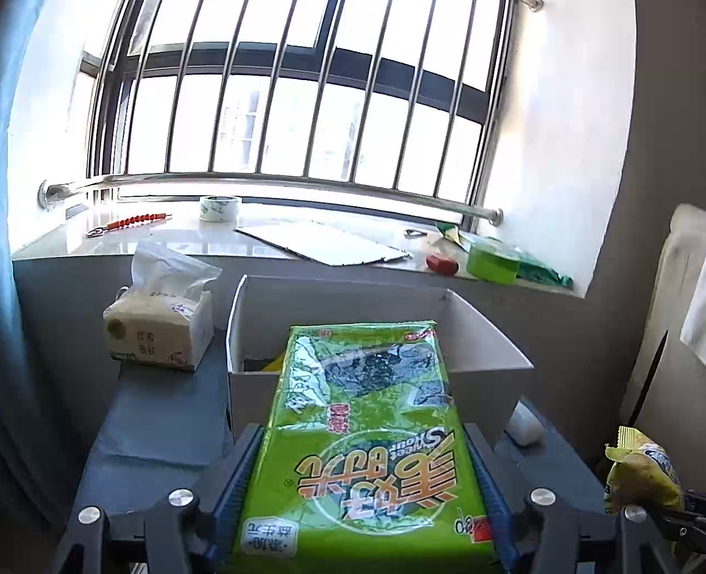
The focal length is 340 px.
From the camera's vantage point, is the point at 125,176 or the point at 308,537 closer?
the point at 308,537

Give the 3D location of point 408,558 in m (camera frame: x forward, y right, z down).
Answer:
(0.060, 0.013, 0.062)

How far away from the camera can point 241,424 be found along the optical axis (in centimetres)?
24.1

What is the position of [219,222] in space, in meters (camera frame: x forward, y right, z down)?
(0.693, -0.285, -0.146)

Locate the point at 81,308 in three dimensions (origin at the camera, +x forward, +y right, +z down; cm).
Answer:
(42.5, -43.8, 1.5)

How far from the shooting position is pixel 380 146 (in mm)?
911

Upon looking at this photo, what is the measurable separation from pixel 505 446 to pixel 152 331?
0.46m

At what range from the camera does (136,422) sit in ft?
0.95

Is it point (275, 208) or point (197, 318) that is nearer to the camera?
point (197, 318)

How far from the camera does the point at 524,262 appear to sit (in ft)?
2.30

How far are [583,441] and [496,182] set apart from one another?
963mm

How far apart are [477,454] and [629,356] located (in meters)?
1.10

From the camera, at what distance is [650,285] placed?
687 millimetres

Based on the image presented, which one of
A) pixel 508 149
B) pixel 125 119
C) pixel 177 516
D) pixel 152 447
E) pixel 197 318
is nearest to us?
pixel 177 516

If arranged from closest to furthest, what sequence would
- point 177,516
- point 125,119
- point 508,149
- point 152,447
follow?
point 177,516
point 152,447
point 125,119
point 508,149

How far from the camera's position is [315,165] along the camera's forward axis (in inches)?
35.24

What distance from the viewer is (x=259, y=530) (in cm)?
6.7

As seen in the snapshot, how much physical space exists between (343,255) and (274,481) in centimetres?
47.6

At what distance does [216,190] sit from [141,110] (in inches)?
13.63

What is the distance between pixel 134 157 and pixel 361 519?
40.00 inches

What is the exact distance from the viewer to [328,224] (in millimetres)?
811

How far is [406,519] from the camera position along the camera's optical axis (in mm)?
70

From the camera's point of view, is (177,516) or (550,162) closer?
(177,516)
